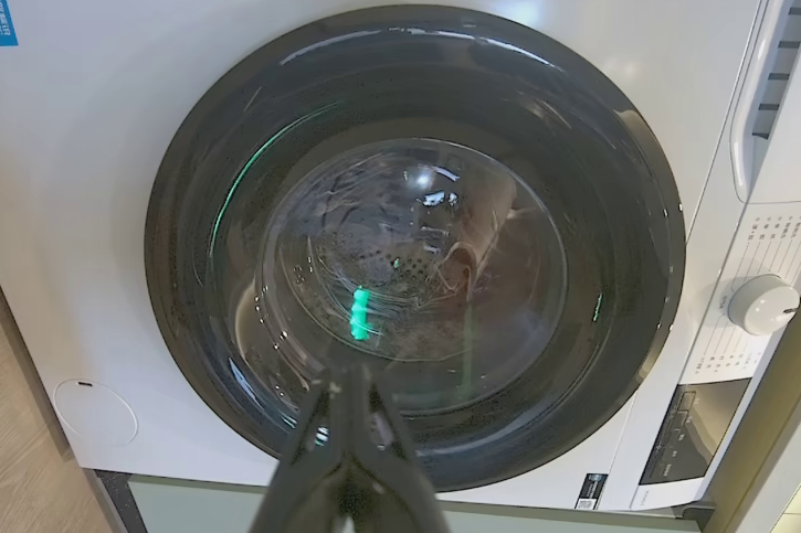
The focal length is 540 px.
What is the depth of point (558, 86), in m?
0.383
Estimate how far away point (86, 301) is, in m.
0.581
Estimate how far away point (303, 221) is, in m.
0.512
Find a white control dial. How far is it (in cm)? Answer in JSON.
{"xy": [765, 301], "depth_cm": 46.6}
